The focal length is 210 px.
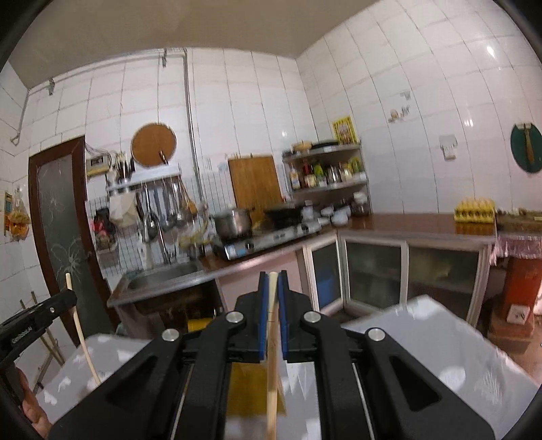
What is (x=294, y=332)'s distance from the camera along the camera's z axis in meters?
0.072

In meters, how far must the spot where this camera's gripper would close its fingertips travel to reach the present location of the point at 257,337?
0.061

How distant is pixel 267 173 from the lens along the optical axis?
1.843 m

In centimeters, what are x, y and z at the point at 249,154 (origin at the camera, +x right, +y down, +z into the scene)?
(-20.3, -60.5, 178.1)

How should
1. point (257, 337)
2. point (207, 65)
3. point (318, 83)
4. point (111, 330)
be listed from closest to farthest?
point (257, 337) < point (111, 330) < point (207, 65) < point (318, 83)

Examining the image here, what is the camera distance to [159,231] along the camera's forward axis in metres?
1.290

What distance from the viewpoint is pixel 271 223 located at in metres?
1.653

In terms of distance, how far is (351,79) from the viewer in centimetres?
156.4

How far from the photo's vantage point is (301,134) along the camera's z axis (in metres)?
2.080

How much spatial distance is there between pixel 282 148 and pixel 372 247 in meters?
1.261

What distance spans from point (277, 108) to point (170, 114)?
1.065 meters

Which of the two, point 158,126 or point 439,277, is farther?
point 158,126

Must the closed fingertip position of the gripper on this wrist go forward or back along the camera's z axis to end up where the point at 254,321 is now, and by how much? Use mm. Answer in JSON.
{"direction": "back", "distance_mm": 51}

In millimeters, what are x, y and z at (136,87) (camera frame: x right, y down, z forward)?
(-1163, -1163, 1226)

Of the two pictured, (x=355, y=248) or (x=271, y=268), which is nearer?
(x=271, y=268)

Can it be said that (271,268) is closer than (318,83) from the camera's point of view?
Yes

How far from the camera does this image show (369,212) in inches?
71.16

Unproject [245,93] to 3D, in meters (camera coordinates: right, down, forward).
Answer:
(-0.262, -1.257, 1.743)

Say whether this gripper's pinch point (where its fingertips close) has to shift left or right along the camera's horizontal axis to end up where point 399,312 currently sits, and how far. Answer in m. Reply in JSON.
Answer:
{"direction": "right", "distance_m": 0.318}

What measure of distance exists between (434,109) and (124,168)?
2.312 meters

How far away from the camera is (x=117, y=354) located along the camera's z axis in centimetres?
37.4

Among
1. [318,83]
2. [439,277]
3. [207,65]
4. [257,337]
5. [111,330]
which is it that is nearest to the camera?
[257,337]

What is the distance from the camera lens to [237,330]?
0.235 feet

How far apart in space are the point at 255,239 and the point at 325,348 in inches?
47.28

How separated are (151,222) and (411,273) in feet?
5.611

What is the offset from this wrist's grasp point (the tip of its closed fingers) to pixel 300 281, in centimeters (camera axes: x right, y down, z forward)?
(19.6, 37.4, 128.1)

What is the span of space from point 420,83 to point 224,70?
177.8 cm
